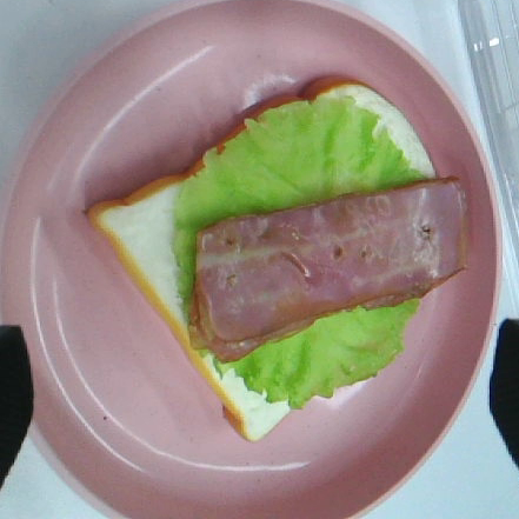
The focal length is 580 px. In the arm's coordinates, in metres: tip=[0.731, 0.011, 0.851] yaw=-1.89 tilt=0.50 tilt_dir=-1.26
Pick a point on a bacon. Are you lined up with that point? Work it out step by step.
Bacon: pixel (278, 271)
Where the gripper would land: (150, 280)
Error right in the image ≈ 0.046 m
Error up in the image ≈ 0.001 m
Image right, in the arm's axes = (cos(yaw), sin(yaw)) = (cos(-1.89), sin(-1.89)) = (-0.314, -0.949)
Image up, in the arm's axes = (-sin(yaw), cos(yaw)) = (0.949, -0.314)
Move = error right × image right + error up × image up = 0.046 × (-0.314, -0.949) + 0.001 × (0.949, -0.314) = (-0.013, -0.044) m
Goal = tip + move = (0.731, 0.011) + (-0.013, -0.044) = (0.718, -0.033) m
Distance to move = √((-0.013)² + (-0.044)²) = 0.046 m
Lined up (within 0.02 m)? 0.046 ≥ 0.02, so no
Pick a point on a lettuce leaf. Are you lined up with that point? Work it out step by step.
Lettuce leaf: pixel (304, 153)
Where the gripper would land: (150, 280)
Error right in the image ≈ 0.059 m
Error up in the image ≈ 0.046 m
Image right, in the arm's axes = (cos(yaw), sin(yaw)) = (cos(-1.89), sin(-1.89)) = (-0.314, -0.949)
Image up, in the arm's axes = (-sin(yaw), cos(yaw)) = (0.949, -0.314)
Move = error right × image right + error up × image up = 0.059 × (-0.314, -0.949) + 0.046 × (0.949, -0.314) = (0.025, -0.070) m
Goal = tip + move = (0.731, 0.011) + (0.025, -0.070) = (0.756, -0.059) m
Distance to move = √(0.025² + (-0.070)²) = 0.074 m
Lined up (within 0.02 m)? 0.074 ≥ 0.02, so no
